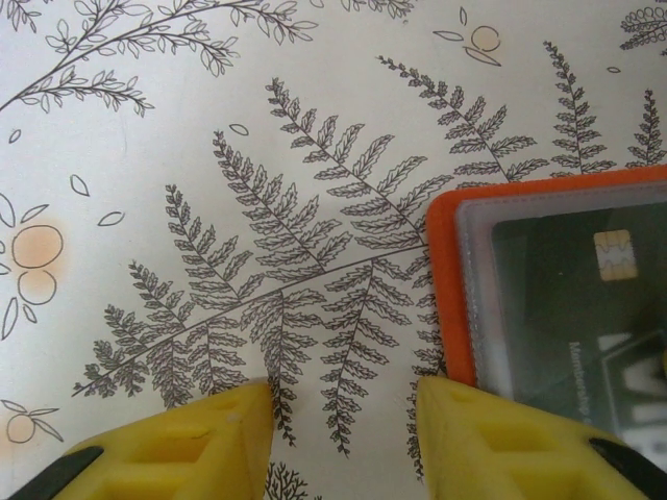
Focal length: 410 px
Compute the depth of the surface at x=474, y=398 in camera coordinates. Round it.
About 8 centimeters from the camera.
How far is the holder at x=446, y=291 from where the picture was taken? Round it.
It's roughly 9 centimeters from the lens.
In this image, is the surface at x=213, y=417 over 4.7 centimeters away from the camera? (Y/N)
Y
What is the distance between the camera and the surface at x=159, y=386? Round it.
It's 10 centimeters away.
